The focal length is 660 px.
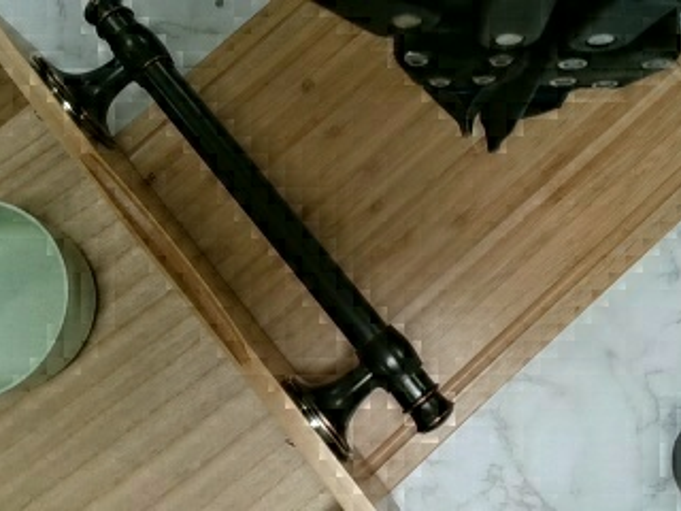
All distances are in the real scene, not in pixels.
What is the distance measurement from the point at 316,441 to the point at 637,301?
246mm

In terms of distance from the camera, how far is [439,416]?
342 millimetres

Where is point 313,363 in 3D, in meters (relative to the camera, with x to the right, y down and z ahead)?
(-0.017, 0.068, 0.419)

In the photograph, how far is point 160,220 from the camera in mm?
368

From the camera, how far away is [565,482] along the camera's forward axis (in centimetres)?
41.8

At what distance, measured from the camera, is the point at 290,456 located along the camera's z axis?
0.40 metres

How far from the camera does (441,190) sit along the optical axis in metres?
0.44

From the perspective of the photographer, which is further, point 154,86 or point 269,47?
point 269,47

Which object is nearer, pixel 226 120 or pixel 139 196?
pixel 139 196

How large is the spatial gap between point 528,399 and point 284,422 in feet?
0.61

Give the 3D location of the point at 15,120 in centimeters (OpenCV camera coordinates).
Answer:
(-21.1, -8.8, 43.3)

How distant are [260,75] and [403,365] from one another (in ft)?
0.75

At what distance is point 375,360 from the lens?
34.6 centimetres

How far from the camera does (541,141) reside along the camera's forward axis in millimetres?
441

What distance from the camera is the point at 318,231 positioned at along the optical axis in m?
0.44

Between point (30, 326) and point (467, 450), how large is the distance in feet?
0.93

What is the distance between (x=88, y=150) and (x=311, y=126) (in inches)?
6.07

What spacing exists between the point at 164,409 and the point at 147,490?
0.157 ft

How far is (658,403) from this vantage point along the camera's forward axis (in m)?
0.42

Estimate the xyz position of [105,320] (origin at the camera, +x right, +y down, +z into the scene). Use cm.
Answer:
(-14.6, 4.0, 41.4)
